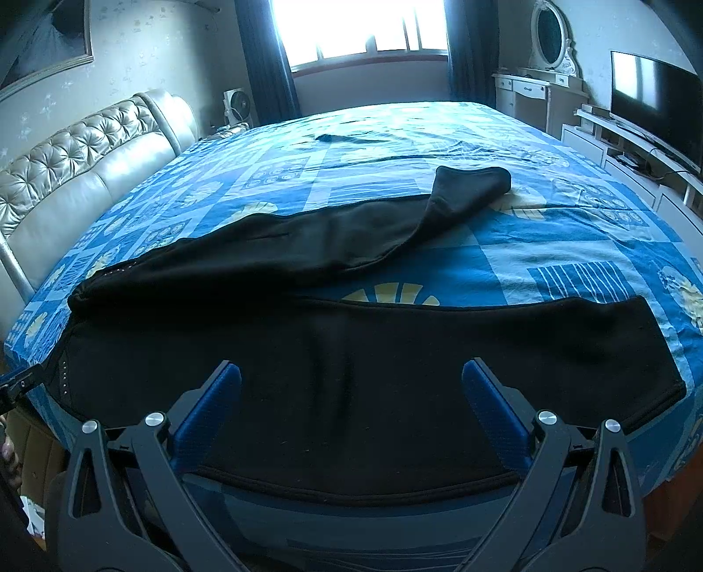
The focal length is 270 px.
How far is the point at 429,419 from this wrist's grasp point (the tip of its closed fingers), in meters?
0.068

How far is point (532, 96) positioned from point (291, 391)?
2.456 metres

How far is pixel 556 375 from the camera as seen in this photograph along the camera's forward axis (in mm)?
149

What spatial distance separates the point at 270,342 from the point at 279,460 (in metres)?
0.101

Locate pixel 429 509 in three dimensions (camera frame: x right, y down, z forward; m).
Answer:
(0.041, 0.121, 0.107)

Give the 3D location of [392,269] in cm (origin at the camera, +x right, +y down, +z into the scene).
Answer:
(3.7, -1.8, 26.4)

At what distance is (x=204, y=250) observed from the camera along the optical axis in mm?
327

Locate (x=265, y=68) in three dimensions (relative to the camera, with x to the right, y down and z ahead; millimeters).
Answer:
(-944, -2311, 2047)

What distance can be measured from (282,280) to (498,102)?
118.38 inches

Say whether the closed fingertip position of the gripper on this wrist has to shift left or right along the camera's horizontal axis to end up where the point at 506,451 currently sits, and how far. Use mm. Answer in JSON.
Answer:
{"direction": "right", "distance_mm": 48}

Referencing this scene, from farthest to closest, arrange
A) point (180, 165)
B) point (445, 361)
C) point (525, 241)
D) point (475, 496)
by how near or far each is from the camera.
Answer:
1. point (180, 165)
2. point (525, 241)
3. point (445, 361)
4. point (475, 496)

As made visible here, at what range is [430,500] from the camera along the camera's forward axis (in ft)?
0.362

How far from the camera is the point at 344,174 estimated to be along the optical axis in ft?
1.539

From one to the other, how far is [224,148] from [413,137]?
95.7 centimetres

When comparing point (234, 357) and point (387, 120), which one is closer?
point (234, 357)

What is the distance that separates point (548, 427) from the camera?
2.24 inches

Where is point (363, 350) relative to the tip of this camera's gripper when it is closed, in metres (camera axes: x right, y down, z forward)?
(0.006, 0.010, 0.069)

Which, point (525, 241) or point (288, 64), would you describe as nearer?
point (525, 241)

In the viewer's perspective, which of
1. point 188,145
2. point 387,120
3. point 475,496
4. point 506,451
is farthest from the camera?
point 188,145

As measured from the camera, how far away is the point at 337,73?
224.0 cm

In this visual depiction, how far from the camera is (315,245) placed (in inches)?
12.10

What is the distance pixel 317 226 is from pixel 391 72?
9.546ft

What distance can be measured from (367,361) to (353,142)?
1.992ft

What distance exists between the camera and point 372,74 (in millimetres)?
2219

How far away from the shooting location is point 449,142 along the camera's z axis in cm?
54.4

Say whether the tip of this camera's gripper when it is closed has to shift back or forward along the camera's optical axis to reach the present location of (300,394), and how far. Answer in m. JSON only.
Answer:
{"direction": "forward", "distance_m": 0.051}

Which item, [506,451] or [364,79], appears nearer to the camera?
[506,451]
